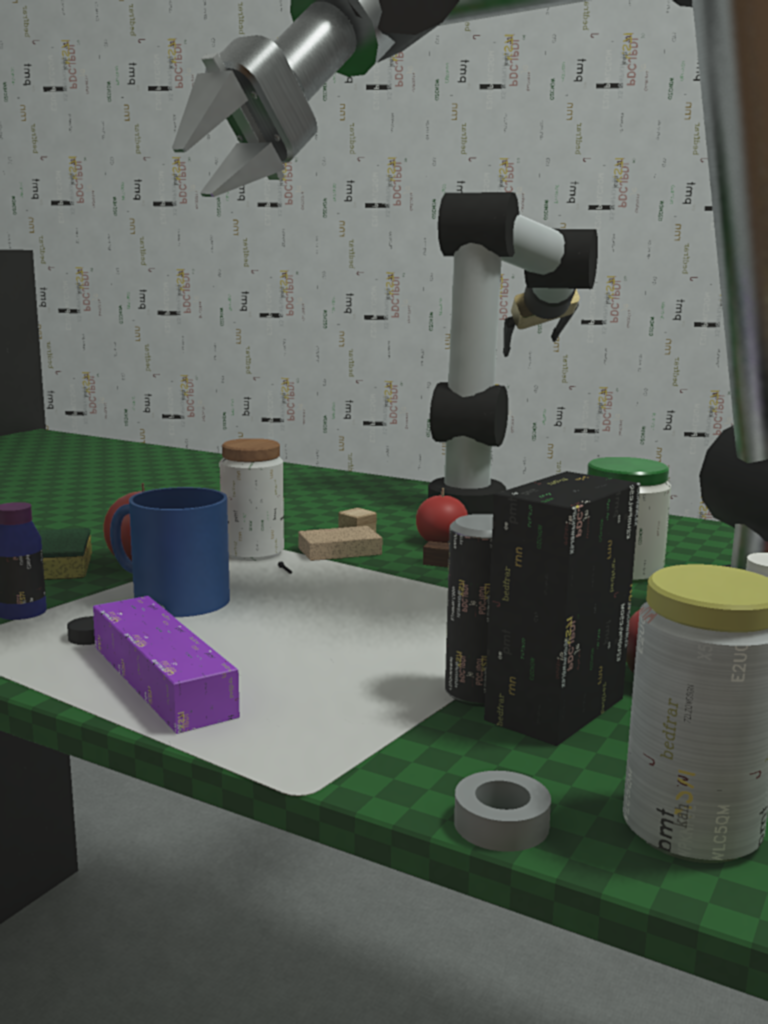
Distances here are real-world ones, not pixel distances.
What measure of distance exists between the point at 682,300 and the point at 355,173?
1.136 metres

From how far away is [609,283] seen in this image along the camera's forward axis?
10.486 feet

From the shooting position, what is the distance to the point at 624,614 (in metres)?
0.715

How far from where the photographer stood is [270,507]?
41.20 inches

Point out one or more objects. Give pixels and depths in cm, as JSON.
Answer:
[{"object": "box", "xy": [559, 602], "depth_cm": 64.3}]

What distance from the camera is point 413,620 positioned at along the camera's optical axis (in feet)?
2.927

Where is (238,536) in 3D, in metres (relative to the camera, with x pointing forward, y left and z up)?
(1.047, 0.154, -0.026)

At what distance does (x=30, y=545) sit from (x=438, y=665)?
37.6cm

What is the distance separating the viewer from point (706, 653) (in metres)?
0.506

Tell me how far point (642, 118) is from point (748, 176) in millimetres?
2548

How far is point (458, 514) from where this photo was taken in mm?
1105

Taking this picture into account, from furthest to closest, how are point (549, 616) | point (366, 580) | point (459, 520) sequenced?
point (366, 580)
point (459, 520)
point (549, 616)

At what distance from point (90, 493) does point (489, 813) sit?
36.97 inches

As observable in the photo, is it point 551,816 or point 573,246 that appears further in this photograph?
point 573,246

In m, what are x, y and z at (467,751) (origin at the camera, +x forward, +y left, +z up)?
(0.658, -0.056, -0.160)

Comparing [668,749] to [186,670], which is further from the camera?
[186,670]

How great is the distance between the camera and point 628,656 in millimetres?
752

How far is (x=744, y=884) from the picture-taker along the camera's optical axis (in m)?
0.522
